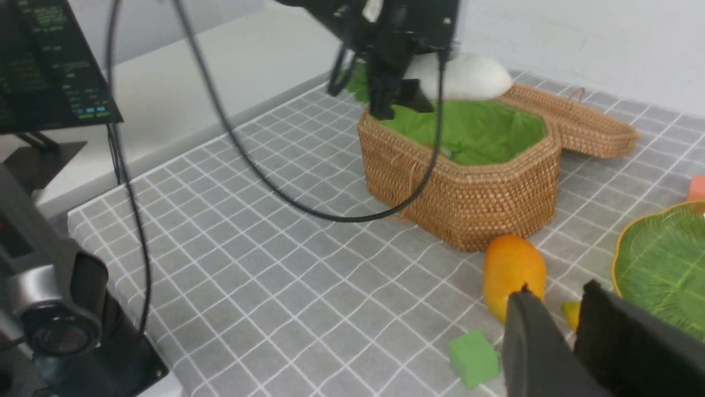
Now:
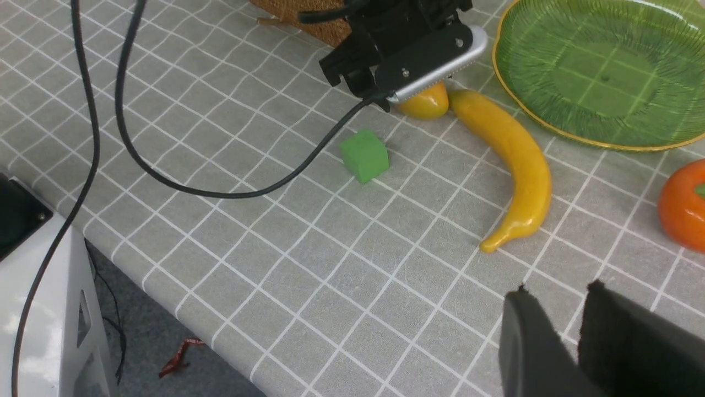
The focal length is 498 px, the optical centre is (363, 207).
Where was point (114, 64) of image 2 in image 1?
[251, 238]
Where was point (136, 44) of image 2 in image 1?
[272, 223]
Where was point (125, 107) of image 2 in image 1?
[253, 278]
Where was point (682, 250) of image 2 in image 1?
out of view
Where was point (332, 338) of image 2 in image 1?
out of view
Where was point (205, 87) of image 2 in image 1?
[325, 268]
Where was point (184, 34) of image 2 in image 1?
[313, 219]
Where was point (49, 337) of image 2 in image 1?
out of view
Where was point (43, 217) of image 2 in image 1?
[159, 374]
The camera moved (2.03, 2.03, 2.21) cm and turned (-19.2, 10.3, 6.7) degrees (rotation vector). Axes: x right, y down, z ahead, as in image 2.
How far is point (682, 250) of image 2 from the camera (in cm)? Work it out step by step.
Match in image 1: out of view, so can't triangulate
Estimated depth ≈ 43.8 cm
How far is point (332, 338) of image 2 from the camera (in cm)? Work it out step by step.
Match in image 1: out of view, so can't triangulate
Estimated depth ≈ 43.1 cm
